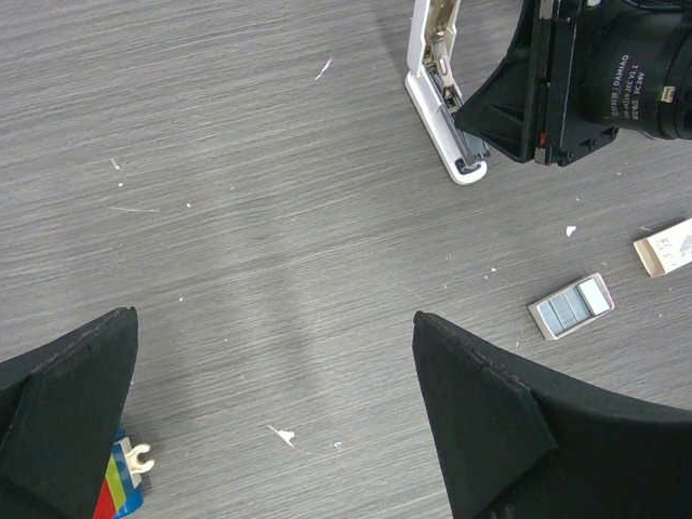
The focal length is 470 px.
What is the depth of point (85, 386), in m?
0.109
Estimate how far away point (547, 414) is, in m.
0.075
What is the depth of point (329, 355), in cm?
35.2
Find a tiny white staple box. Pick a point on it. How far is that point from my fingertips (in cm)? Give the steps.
Where the fingertips would meet: at (274, 318), depth ~ 14.9 cm
Tiny white staple box: at (684, 242), depth ~ 36.3 cm
Ahead = object depth - fingertip depth = 36.3 - 14.9 = 21.4 cm
Right of the fingertips ~ 31.9 cm
Down from the fingertips ~ -3.3 cm
Total distance = sqrt(ahead**2 + right**2 + down**2) = sqrt(21.4**2 + 31.9**2 + (-3.3)**2) = 38.6 cm
